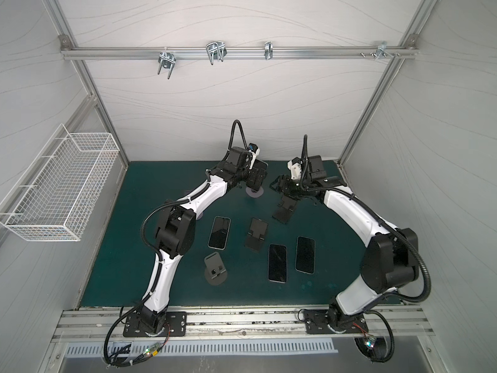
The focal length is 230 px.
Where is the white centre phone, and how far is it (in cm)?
(213, 241), 93.4 cm
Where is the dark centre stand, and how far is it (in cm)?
(256, 236), 91.5 cm
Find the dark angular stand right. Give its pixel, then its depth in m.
(283, 213), 1.020 m
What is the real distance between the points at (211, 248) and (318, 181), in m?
0.51
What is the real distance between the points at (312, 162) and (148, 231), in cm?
51.1
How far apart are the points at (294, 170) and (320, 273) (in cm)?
40.3
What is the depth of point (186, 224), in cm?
55.6
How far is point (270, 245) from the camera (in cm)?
92.6
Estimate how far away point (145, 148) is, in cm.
120.1
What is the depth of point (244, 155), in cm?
76.9
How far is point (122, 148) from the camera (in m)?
1.18
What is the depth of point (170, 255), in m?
0.59
